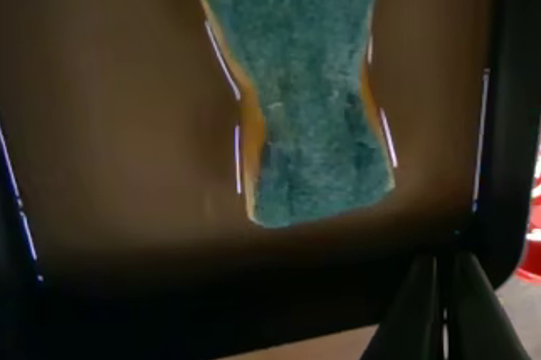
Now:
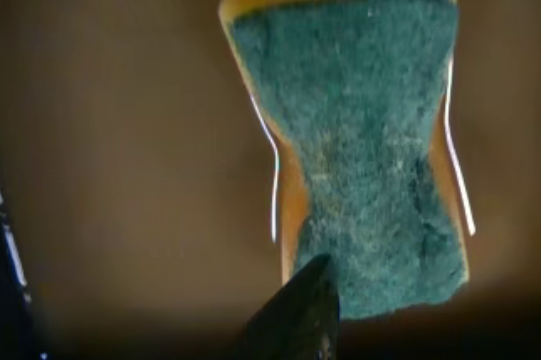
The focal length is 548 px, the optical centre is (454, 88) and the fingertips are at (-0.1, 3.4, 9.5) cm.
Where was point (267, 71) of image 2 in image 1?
[235, 22]
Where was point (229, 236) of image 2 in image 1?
[194, 171]
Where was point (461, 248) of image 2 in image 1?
[386, 160]
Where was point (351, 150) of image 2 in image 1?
[300, 81]
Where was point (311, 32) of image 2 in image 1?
out of view
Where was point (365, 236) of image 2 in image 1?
[313, 149]
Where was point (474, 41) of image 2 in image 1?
[390, 8]
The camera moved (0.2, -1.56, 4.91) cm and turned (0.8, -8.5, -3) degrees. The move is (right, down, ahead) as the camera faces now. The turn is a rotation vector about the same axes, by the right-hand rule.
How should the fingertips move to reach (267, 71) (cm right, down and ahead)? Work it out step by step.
In image 1: (235, 22)
Lens distortion: small
Without the rotation = (235, 22) rotated by (-0.8, 8.5, 3) degrees = (328, 24)
Parallax in x = 328 - 267 = 61 px
Pixels from centre = 328 - 454 = -126 px
Depth = (focal length * move right - pixels from centre * move ahead) / parallax = (548 * 0.2 - (-126) * 4.91) / 61 = (109.6 - (-618.66)) / 61 = 728.26 / 61 = 11.9 cm
Right of the camera = (x - centre x) * depth / focal length = (267 - 454) * 11.9 / 548 = -4.1 cm
Down from the camera = (y - centre y) * depth / focal length = (71 - 88) * 11.9 / 548 = -0.4 cm
Offset = (right, down, depth) - fingertips = (-4.1, -0.4, 11.9) - (-0.1, 3.4, 9.5) = (-4.0, -3.8, 2.4) cm
Would the fingertips close on that exact spot? no
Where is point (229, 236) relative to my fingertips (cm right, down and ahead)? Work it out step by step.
In image 1: (194, 171)
Lens distortion: small
Without the rotation = (194, 171) rotated by (-0.8, 8.5, 3) degrees = (283, 163)
Parallax in y = 163 - 236 = -73 px
Pixels from centre = 163 - 88 = 75 px
Depth = (focal length * move down - pixels from centre * move ahead) / parallax = (548 * (-1.56) - 75 * 4.91) / (-73) = (-854.88 - 368.25) / (-73) = -1223.13 / (-73) = 16.8 cm
Right of the camera = (x - centre x) * depth / focal length = (229 - 454) * 16.8 / 548 = -6.9 cm
Down from the camera = (y - centre y) * depth / focal length = (236 - 88) * 16.8 / 548 = 4.5 cm
Offset = (right, down, depth) - fingertips = (-6.9, 4.5, 16.8) - (-0.1, 3.4, 9.5) = (-6.8, 1.1, 7.3) cm
Would the fingertips close on that exact spot? no
